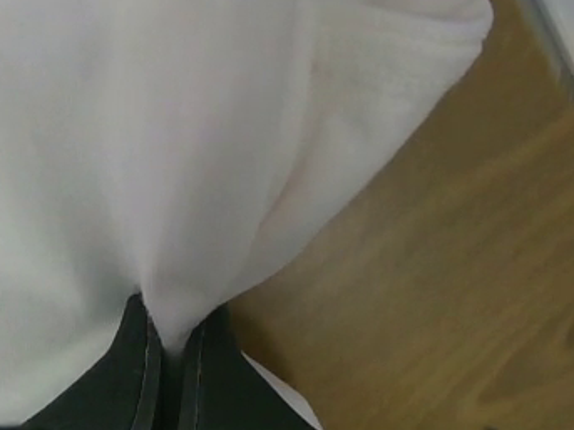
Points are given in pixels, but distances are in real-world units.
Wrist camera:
How far is the point at column 133, row 126 away from the point at column 164, row 96?
Answer: 0.4 inches.
Estimate the camera's range to the point at column 164, row 96.
A: 3.2 inches
B: 5.6 inches
Answer: B: 5.6 inches
Based on this photo, what's the distance between the point at column 107, row 42 and the point at column 67, row 174?
A: 1.2 inches
B: 2.3 inches
Answer: A: 1.2 inches
Is the point at column 47, row 71 more than 6.9 inches from where the picture was taken?
A: Yes
B: No
Answer: B: No
Is the point at column 536, row 291 at less than 15 inches from the camera?
A: Yes
B: No
Answer: A: Yes
